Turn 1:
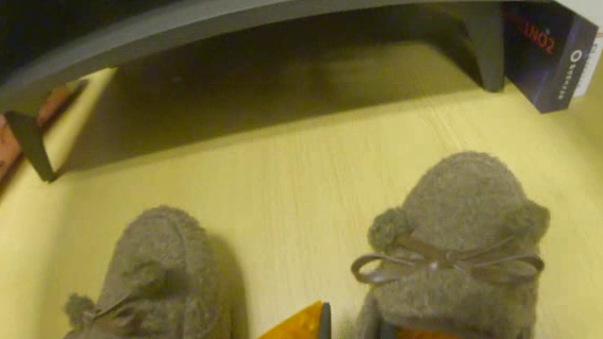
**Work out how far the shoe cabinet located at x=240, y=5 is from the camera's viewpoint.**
0.187 m

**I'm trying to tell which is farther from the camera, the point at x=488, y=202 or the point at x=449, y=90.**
The point at x=449, y=90

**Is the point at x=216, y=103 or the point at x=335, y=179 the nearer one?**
The point at x=335, y=179

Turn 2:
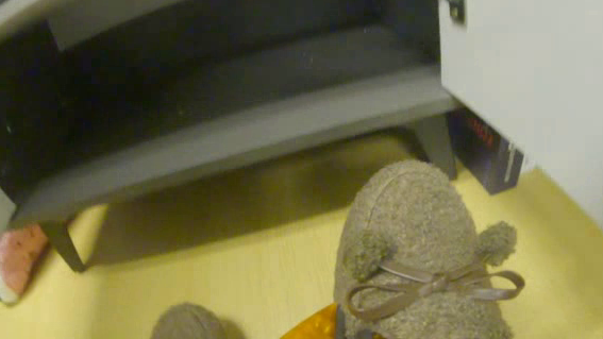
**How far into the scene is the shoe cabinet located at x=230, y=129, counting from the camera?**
0.293 m

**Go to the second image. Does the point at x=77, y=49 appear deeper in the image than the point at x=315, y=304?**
Yes

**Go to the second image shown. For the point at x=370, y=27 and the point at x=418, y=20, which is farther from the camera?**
The point at x=370, y=27

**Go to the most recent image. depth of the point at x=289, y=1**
0.486 m

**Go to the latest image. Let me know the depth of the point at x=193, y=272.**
0.323 m

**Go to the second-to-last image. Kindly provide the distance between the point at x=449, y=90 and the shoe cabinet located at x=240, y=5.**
0.201 m

